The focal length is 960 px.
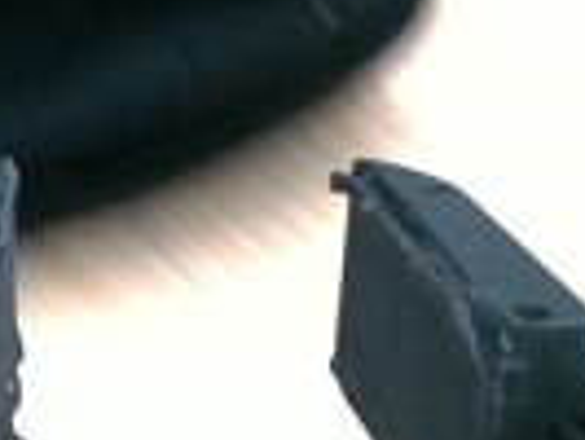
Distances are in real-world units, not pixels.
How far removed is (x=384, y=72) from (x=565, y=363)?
0.701 ft

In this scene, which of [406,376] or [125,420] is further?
[125,420]

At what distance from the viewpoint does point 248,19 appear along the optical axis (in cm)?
23.3

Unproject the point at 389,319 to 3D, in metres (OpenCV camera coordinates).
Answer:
(0.009, 0.009, 0.094)

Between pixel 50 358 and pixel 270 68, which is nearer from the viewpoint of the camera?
pixel 50 358

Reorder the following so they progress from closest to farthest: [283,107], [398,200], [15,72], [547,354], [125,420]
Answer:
[547,354], [398,200], [125,420], [15,72], [283,107]

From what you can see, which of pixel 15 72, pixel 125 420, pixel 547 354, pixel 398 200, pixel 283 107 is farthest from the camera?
pixel 283 107

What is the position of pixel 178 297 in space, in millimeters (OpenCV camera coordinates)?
(-27, 18, 219)

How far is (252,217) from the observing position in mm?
239

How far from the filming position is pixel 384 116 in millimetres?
271

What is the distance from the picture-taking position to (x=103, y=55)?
0.221 metres

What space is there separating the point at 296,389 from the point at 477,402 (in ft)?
0.436

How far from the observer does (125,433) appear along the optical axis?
0.194m

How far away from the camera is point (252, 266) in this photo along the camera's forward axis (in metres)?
0.228

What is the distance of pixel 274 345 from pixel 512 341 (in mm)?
143

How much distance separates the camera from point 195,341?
21.2 cm

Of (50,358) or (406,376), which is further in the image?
(50,358)

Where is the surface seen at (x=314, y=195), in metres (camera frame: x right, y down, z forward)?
(0.005, -0.006, 0.246)

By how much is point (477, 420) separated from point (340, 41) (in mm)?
173

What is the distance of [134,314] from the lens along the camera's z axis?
0.214 meters

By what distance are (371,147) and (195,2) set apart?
0.063m

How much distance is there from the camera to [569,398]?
0.078m

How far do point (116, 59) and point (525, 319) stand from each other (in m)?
0.162
